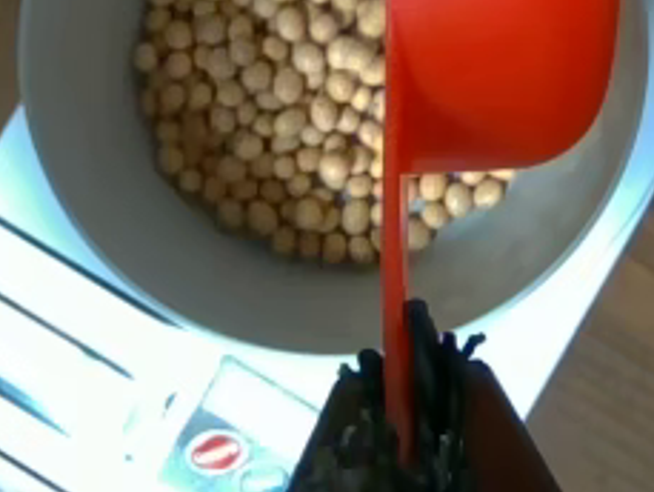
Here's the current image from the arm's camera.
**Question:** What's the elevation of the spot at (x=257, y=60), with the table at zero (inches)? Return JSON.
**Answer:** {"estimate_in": 2.0}

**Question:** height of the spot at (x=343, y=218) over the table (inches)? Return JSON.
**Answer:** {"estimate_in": 1.9}

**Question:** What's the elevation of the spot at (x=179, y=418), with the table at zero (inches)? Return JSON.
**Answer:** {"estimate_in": 0.8}

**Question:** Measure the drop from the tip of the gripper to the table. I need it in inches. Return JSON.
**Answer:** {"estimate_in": 6.4}

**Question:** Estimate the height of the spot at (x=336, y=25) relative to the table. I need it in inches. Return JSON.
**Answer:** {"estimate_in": 2.1}

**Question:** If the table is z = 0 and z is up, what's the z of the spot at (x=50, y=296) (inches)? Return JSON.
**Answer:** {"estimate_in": 0.8}

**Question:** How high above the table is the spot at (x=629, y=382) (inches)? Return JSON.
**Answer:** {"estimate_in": 0.0}

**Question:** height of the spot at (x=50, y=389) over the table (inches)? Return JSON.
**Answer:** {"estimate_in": 0.7}

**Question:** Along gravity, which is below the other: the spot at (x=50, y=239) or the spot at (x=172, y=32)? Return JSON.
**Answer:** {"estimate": "spot at (x=50, y=239)"}

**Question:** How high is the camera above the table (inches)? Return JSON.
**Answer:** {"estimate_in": 10.2}

